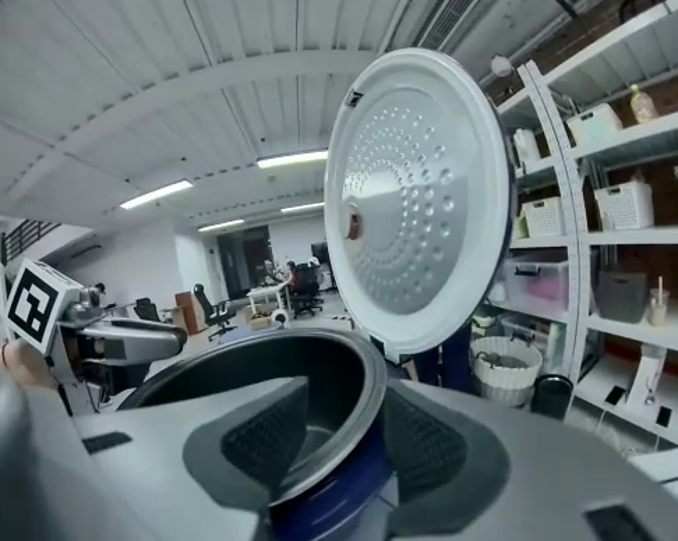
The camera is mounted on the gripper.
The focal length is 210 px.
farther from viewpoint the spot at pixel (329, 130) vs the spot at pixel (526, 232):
The spot at pixel (329, 130)
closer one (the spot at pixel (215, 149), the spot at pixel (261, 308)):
The spot at pixel (215, 149)
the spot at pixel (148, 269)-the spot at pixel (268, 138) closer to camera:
The spot at pixel (268, 138)
